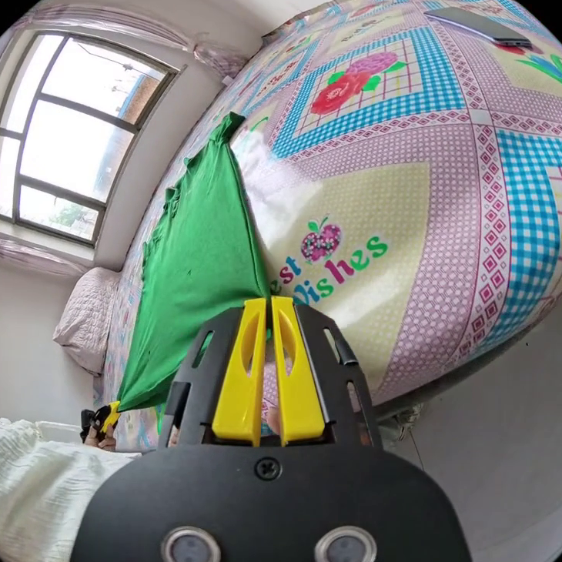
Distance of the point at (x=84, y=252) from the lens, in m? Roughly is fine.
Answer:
2.11 m
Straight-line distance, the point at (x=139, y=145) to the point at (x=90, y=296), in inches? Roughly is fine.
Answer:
69 in
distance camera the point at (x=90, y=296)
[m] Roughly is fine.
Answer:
1.98 m
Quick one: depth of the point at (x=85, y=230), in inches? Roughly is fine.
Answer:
80 in
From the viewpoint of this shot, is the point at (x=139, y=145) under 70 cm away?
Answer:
no
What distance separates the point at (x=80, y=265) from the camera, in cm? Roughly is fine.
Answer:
212 cm
